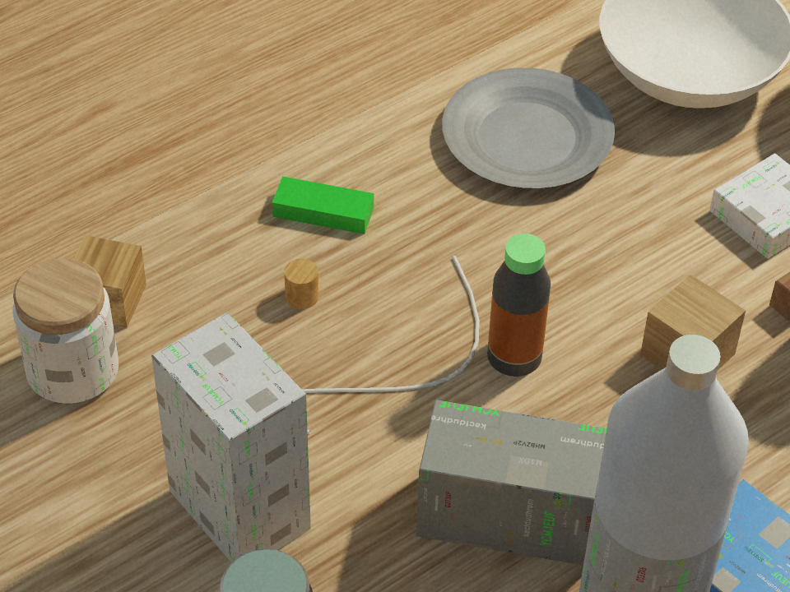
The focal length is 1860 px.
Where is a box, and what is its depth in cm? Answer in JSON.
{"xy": [758, 205], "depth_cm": 157.6}
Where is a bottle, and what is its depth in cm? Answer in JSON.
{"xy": [666, 478], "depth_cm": 113.3}
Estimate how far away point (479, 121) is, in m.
1.67
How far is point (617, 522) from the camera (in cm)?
118.8
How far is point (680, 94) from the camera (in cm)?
163.0
